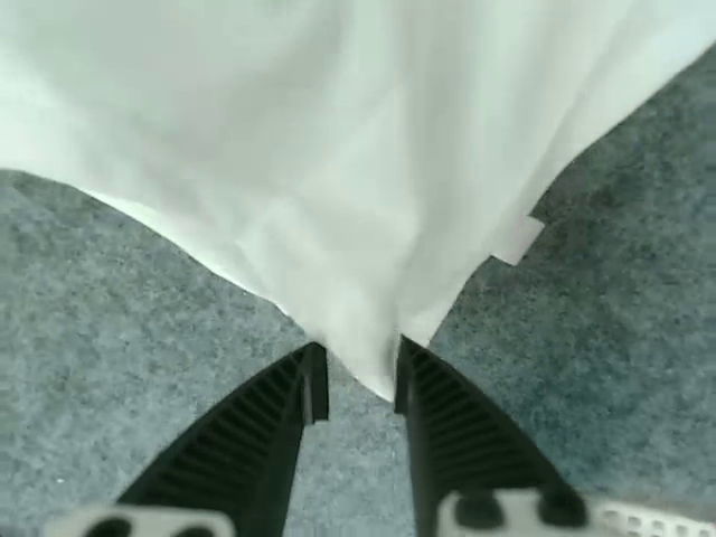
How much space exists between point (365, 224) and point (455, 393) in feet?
0.19

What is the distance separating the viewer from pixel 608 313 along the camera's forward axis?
17.1 cm

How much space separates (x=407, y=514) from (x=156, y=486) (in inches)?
5.69

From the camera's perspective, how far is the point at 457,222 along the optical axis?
0.14 metres

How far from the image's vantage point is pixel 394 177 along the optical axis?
141 millimetres

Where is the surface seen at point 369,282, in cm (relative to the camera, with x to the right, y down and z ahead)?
(0.4, 0.4, 14.8)

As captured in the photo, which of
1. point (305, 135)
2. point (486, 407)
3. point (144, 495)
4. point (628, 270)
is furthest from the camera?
point (628, 270)

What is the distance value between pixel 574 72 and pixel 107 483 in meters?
0.21

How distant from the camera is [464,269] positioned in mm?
151

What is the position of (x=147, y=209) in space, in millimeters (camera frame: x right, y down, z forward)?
(-58, -17, 140)

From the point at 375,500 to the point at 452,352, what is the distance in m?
0.07

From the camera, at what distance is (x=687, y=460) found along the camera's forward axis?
0.18m

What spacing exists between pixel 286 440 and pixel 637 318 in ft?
0.43

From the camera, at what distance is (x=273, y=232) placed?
0.14 meters

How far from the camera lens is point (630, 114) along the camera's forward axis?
0.467 feet

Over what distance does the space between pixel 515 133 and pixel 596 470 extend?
0.420 feet

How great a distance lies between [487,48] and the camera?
0.13 metres

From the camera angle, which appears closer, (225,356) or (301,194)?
(301,194)

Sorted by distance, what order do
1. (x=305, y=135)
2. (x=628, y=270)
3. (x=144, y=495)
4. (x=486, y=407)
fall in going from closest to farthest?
(x=144, y=495), (x=486, y=407), (x=305, y=135), (x=628, y=270)

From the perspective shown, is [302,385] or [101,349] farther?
[101,349]

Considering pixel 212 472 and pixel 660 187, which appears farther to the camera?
pixel 660 187

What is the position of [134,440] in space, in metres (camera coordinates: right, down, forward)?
(-0.081, 0.062, 0.185)

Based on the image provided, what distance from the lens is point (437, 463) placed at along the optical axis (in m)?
0.09
